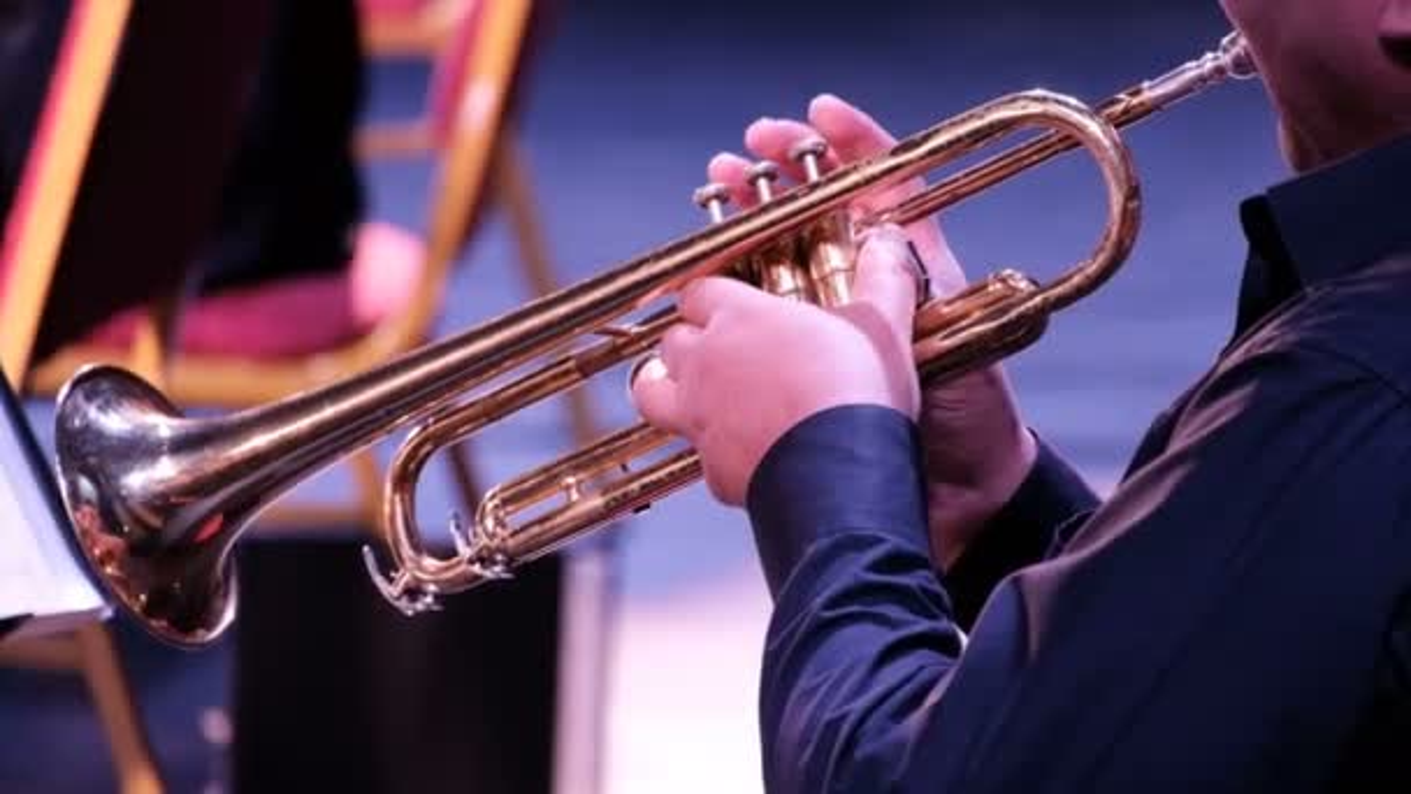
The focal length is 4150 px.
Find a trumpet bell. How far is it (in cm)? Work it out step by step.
Pixel: (145, 504)
Edge pixels: (87, 367), (203, 644)
Apparent span = sqrt((203 - 87)**2 + (644 - 367)**2) = 300 px
Physical span ~ 13.3 cm
Depth = focal length * physical span / apparent span = 4150 * 13.3 / 300 = 184.0 cm
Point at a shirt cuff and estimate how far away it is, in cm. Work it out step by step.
Pixel: (838, 486)
Edge pixels: (755, 528), (920, 442)
Apparent span = sqrt((920 - 755)**2 + (528 - 442)**2) = 186 px
Physical span ~ 7.1 cm
Depth = focal length * physical span / apparent span = 4150 * 7.1 / 186 = 158.4 cm
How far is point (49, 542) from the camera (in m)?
1.690
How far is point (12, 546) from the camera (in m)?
1.679
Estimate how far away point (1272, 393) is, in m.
1.499
